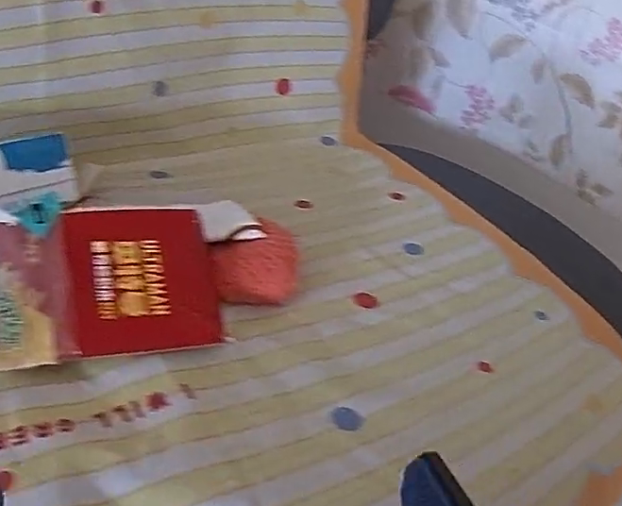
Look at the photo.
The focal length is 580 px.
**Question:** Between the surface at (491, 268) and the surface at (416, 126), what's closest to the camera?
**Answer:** the surface at (491, 268)

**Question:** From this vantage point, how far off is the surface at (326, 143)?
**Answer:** roughly 535 millimeters

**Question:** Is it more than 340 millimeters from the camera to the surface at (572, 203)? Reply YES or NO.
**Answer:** YES

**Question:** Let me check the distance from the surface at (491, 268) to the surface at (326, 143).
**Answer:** roughly 205 millimeters

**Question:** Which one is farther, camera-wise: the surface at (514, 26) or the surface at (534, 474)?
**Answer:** the surface at (514, 26)

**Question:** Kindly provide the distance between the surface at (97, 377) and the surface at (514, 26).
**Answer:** roughly 667 millimeters

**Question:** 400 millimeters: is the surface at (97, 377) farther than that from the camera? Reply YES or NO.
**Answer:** NO

